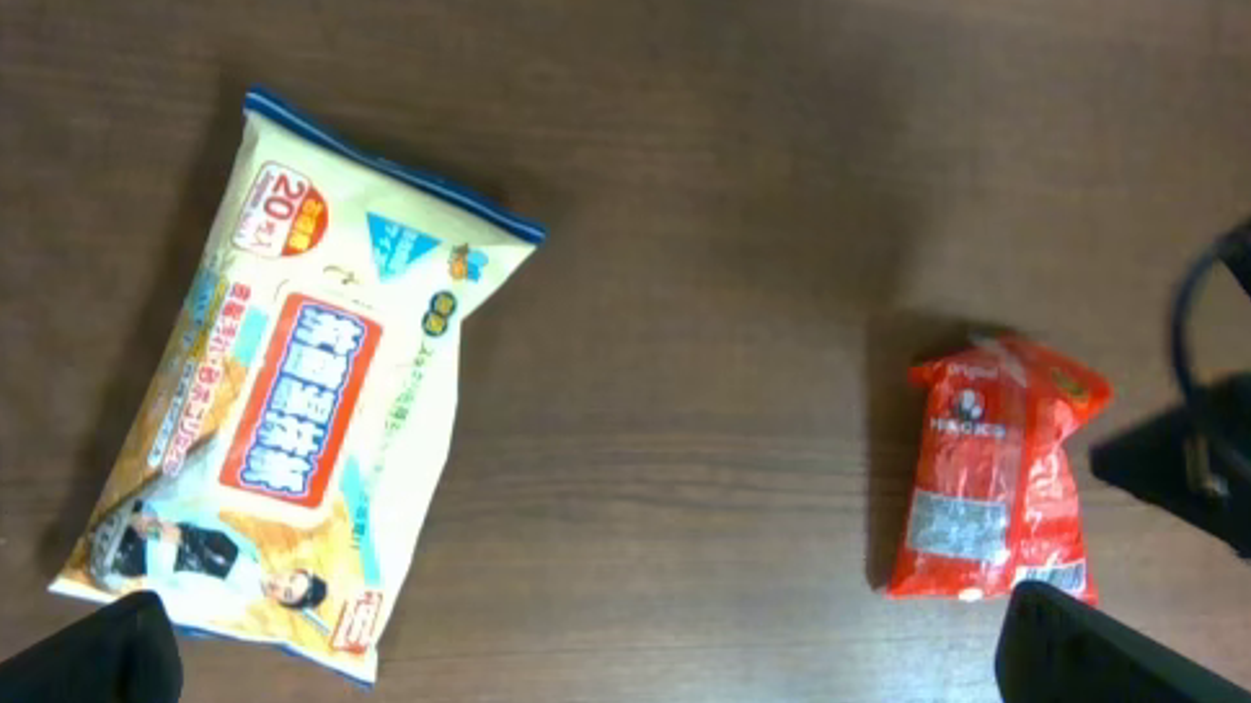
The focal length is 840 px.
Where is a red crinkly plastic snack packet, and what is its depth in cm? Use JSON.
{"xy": [991, 538], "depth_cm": 41.9}
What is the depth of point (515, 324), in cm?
40.3
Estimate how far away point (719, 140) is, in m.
0.430
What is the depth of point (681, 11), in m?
0.426
